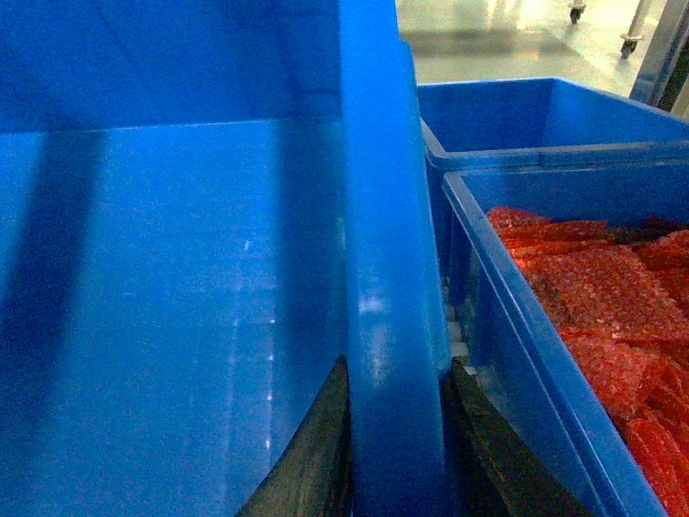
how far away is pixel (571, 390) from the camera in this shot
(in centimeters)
22.0 cm.

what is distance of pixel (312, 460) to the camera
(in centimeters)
6.6 cm.

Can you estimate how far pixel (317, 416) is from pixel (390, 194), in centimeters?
4.6 cm.

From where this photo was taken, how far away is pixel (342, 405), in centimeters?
7.6 cm.

